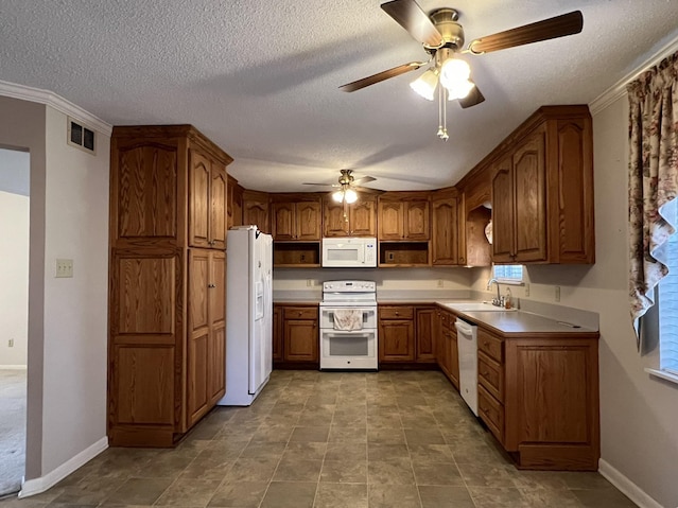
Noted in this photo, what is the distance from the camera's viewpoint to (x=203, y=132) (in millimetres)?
2898

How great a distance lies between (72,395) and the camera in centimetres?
245

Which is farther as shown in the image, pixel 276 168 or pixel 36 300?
pixel 276 168

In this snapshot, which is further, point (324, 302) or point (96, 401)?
point (324, 302)

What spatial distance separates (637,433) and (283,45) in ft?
8.92

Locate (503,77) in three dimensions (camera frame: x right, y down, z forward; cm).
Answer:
(90, -97, 208)

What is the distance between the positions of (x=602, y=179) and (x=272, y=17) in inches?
84.5

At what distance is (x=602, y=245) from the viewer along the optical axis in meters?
2.37

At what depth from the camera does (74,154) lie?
2505 millimetres

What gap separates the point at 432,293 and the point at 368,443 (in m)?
2.96

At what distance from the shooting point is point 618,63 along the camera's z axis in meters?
1.94

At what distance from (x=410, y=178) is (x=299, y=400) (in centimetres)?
268

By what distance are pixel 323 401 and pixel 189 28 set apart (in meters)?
3.22

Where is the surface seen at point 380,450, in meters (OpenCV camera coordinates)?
(0.29, 1.39, 2.69)

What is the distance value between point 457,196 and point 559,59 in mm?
3045

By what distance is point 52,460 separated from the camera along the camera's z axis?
7.50ft

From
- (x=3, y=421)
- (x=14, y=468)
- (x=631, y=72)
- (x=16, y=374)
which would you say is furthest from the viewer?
(x=16, y=374)

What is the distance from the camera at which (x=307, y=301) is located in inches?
197

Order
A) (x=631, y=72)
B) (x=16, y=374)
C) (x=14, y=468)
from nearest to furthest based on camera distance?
(x=631, y=72), (x=14, y=468), (x=16, y=374)

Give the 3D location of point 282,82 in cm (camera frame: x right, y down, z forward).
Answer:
(-31, -95, 210)

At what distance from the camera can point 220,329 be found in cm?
343

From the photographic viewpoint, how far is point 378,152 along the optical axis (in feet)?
11.0

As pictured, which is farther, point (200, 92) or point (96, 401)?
point (96, 401)
